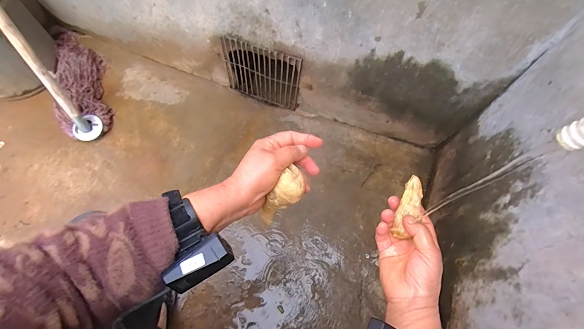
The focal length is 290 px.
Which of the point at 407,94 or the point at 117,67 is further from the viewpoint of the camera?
the point at 117,67

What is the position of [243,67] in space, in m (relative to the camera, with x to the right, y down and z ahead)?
(-0.142, -0.280, 0.852)

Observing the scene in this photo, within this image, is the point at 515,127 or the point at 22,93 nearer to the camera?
the point at 515,127

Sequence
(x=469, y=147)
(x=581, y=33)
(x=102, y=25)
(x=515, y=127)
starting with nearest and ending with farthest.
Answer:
(x=581, y=33)
(x=515, y=127)
(x=469, y=147)
(x=102, y=25)

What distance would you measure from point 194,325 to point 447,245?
578mm

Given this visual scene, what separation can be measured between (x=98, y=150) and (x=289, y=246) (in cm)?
59.3

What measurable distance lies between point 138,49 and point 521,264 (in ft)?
3.525

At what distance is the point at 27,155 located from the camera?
797mm

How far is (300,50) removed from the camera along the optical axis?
72.6 centimetres

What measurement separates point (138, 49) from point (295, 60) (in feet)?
1.736

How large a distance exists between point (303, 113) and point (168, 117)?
1.356ft

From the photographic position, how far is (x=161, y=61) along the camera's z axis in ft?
3.053

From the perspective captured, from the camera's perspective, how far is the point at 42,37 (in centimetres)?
80.1

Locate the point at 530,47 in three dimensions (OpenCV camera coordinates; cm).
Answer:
(43.0, -21.1, 53.1)

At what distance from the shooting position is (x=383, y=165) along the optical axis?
0.860 m

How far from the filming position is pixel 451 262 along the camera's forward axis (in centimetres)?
56.1

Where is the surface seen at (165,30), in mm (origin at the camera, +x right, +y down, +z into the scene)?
(-359, -378, 832)

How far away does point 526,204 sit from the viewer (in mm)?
432

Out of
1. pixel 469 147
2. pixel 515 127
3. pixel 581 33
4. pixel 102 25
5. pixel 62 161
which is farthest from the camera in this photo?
pixel 102 25

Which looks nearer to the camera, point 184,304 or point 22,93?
point 184,304

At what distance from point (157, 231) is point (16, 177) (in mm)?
753

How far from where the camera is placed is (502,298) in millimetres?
408

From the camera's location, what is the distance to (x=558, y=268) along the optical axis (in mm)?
344
